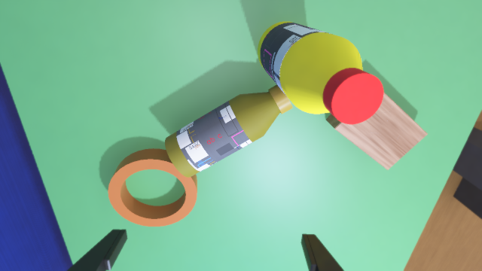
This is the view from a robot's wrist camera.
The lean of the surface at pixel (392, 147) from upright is 90 deg.
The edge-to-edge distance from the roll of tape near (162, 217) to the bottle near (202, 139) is 0.6 centimetres.
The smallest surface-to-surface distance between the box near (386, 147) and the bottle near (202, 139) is 6.1 centimetres.
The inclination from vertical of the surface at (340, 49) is 26 deg.
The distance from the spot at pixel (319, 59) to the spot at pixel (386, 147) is 21.7 centimetres.
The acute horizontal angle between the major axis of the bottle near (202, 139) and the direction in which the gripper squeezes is 32 deg.
